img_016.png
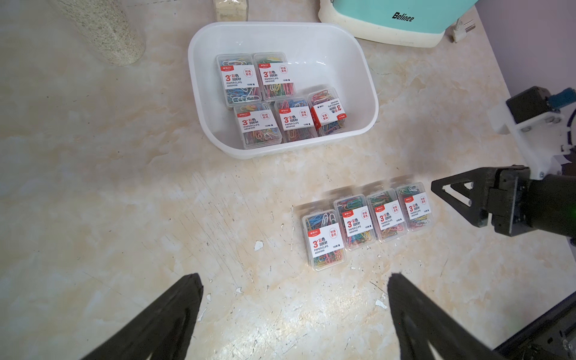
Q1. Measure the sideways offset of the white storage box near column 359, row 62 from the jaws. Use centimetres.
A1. Right by 10.7 centimetres

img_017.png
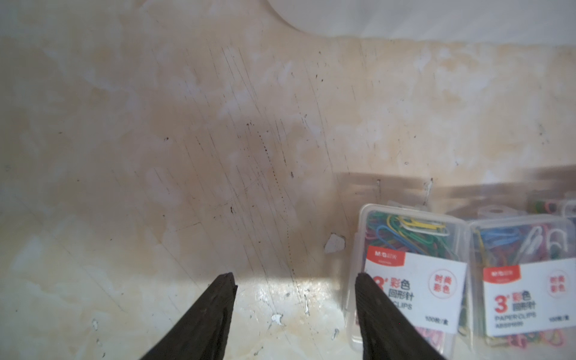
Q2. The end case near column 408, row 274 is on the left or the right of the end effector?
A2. Right

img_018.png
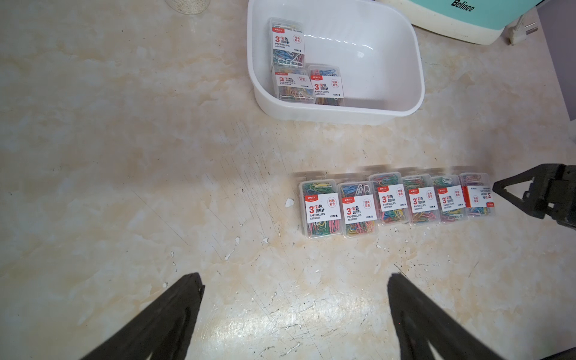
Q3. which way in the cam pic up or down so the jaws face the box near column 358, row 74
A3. Up

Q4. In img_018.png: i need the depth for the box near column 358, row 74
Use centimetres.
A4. Approx. 33.2 centimetres

